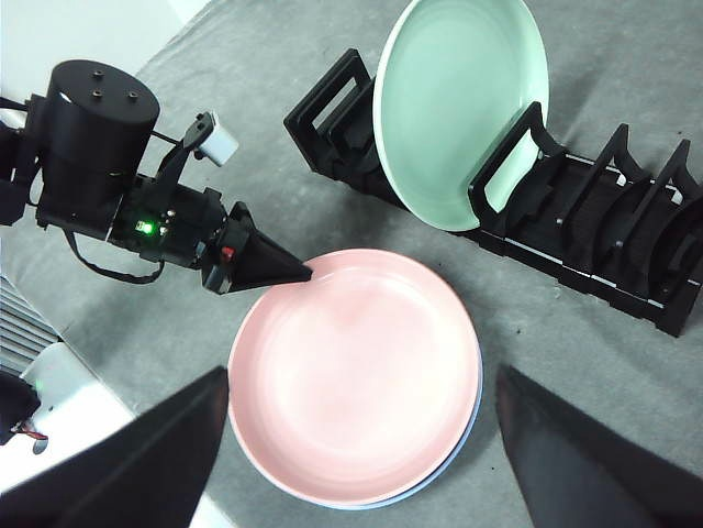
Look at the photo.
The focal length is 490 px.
1. If the black rack at 597,217 were slid straight up to the top edge of the photo, would it still be in the left half?
no
2. Does dragging the green plate at 462,68 leftward take it away from the middle of the image?
no
